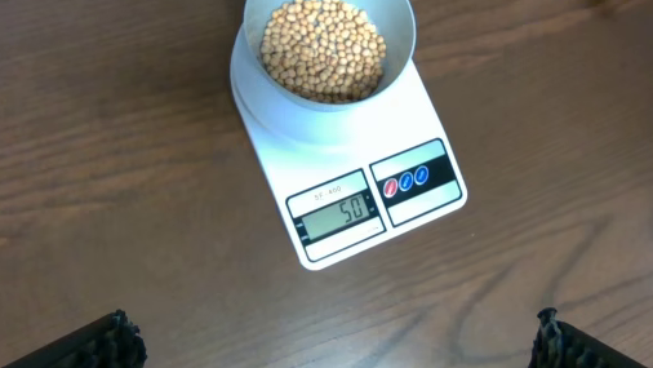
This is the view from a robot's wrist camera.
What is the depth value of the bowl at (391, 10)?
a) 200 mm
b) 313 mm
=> b
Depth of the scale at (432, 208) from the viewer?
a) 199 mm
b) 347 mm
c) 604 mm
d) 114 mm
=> b
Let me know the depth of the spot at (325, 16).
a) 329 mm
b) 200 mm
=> a
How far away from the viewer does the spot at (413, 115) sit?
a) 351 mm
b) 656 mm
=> a
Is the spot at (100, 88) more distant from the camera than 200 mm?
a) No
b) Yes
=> b
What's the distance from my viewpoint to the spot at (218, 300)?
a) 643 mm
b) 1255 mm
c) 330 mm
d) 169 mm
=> c
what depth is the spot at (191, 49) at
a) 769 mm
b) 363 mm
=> b
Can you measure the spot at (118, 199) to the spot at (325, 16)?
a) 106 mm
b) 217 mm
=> b
